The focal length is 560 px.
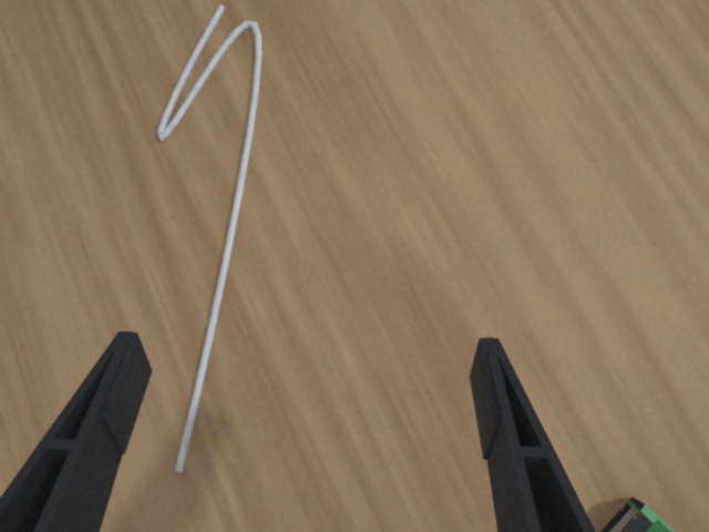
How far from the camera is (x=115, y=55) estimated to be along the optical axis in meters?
0.285

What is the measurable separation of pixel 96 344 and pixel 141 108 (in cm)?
11.5

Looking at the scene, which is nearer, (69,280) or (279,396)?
(279,396)

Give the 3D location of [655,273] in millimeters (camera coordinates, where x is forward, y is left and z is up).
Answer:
(233, -124, -3)

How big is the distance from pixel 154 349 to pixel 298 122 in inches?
4.83

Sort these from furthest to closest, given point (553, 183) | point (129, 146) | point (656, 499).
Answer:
1. point (129, 146)
2. point (553, 183)
3. point (656, 499)

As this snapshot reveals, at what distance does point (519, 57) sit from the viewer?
259 mm

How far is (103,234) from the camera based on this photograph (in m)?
0.266

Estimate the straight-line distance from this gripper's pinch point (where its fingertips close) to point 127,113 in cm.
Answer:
19.7

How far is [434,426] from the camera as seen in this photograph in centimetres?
23.1

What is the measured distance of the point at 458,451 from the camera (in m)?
0.228

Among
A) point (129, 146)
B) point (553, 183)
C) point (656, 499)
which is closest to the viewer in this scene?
point (656, 499)

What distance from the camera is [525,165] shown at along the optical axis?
24.8 centimetres

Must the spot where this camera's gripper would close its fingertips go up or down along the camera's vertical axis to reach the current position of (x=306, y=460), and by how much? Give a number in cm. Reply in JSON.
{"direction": "down", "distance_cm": 5.9}

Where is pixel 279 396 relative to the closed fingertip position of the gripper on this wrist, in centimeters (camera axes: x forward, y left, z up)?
(10.3, 2.1, -3.4)

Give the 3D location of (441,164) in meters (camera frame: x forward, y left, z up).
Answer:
(0.253, -0.039, 0.045)

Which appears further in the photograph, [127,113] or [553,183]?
[127,113]

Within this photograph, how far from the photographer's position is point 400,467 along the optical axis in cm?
22.9

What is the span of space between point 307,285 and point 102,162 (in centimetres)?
12.0

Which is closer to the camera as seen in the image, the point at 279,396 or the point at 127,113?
the point at 279,396

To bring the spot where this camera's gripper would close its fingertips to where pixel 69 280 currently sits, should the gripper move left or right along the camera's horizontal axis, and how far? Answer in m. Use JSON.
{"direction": "left", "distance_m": 0.122}

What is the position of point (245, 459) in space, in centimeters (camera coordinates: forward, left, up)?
(23.7, 4.6, -8.1)

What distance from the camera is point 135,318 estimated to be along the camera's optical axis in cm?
25.5

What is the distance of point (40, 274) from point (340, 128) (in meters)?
0.157

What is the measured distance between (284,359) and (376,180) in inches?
3.52

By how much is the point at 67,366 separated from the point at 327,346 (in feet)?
0.391

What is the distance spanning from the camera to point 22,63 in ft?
0.952
